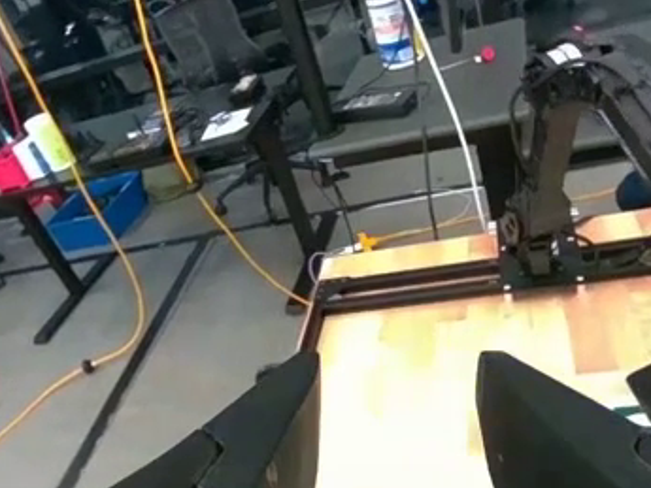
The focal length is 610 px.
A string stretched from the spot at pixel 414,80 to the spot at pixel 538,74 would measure 2.5 feet.
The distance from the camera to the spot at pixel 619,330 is 2.7 feet.
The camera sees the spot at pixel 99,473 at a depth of 7.1 feet.
